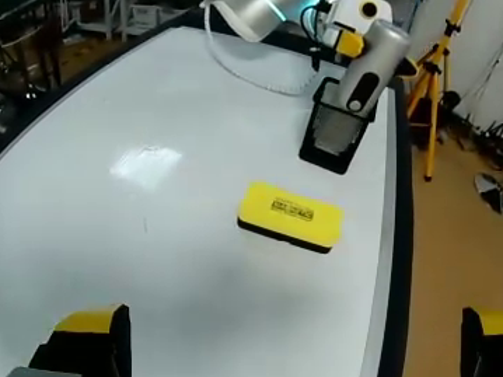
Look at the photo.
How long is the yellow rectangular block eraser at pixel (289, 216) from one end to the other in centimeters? around 11 centimetres
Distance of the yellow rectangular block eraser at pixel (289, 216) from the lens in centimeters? around 31 centimetres
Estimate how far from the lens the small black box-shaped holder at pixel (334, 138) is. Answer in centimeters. around 37 centimetres
